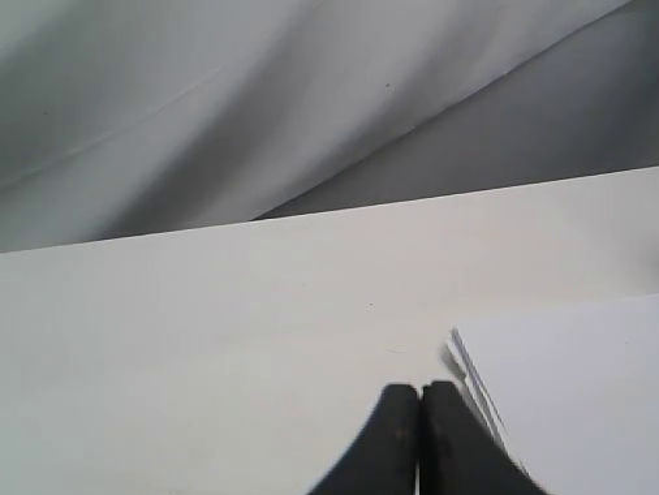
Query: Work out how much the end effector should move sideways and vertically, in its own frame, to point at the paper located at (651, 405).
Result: Right 14.6 cm, down 14.0 cm.
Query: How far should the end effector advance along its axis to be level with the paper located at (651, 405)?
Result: 24.9 cm.
